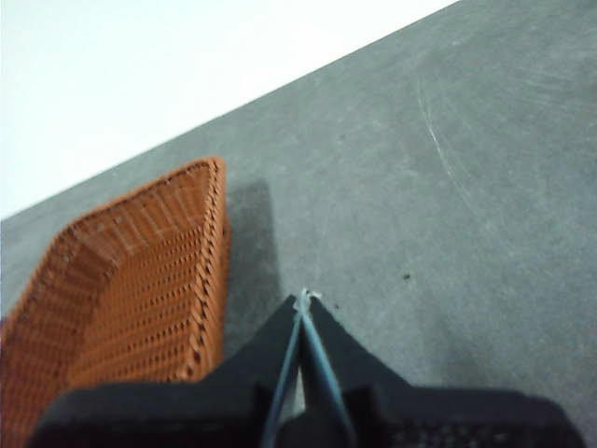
Operator: left or right of the gripper, the brown wicker basket at (131, 289)?
Robot: left
Operator: How far in the gripper's pointing direction does the brown wicker basket at (131, 289) lie beyond the fingertips, in cm? Leave out the unit.
Robot: 22.9
